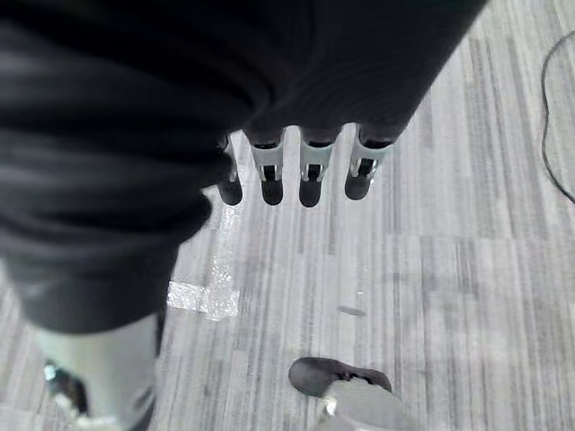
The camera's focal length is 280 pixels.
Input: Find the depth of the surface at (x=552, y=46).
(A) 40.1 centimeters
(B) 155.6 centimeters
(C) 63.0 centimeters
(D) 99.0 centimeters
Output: C
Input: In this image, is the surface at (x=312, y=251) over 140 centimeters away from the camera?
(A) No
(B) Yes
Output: A
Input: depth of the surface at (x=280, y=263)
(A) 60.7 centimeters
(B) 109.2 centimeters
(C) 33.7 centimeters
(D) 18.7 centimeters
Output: A
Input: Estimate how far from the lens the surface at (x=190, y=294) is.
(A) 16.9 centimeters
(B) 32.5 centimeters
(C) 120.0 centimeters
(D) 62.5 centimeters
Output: D
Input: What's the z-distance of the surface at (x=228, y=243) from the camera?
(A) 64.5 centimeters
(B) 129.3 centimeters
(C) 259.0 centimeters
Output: A
